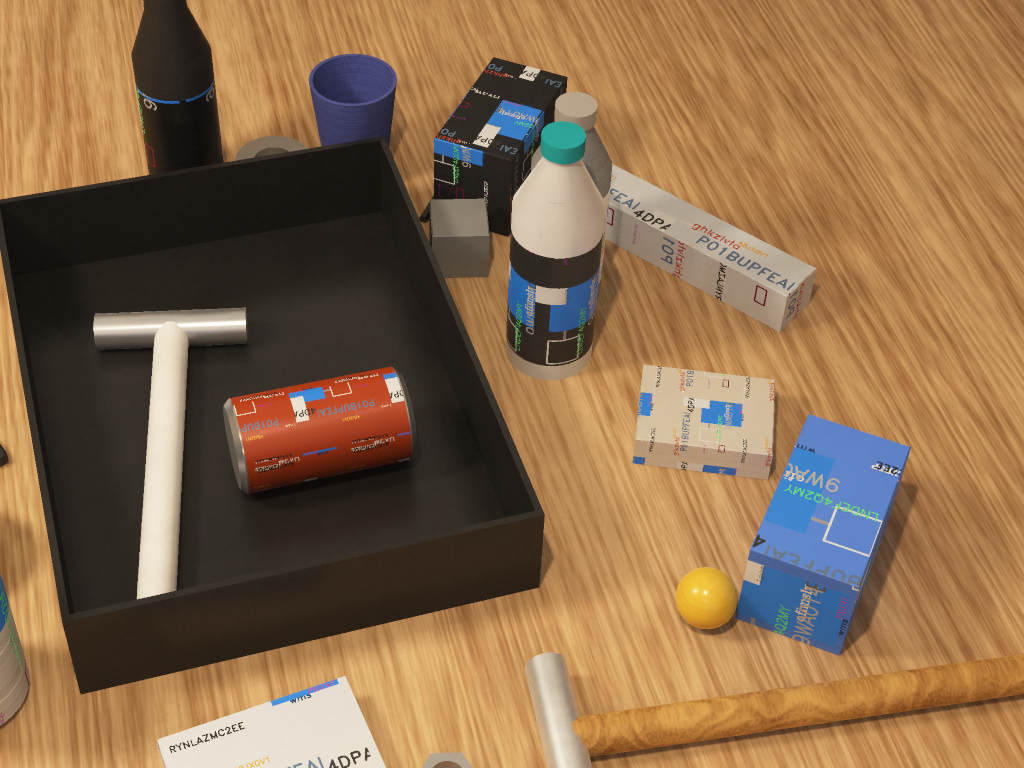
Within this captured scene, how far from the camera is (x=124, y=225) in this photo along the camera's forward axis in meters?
1.32

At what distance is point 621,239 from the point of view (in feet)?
4.50

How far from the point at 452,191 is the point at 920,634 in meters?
0.51

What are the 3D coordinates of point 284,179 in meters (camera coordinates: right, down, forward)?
(-0.177, -0.159, 1.339)

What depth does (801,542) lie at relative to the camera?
3.533 ft

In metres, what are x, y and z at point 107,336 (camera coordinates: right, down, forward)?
(-0.295, -0.035, 1.254)

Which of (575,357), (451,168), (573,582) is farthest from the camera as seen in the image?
(451,168)

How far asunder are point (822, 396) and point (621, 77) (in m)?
0.41

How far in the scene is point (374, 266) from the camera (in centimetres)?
134.6

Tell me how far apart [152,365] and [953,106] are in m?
0.75

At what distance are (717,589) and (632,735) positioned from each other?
115 millimetres

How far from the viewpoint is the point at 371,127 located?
136.1 cm

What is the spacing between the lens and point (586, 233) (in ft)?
3.86

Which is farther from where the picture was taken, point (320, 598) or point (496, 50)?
point (496, 50)

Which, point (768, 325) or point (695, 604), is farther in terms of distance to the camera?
point (768, 325)

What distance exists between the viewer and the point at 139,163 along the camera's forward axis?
1.43 metres

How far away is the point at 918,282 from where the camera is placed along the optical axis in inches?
53.54
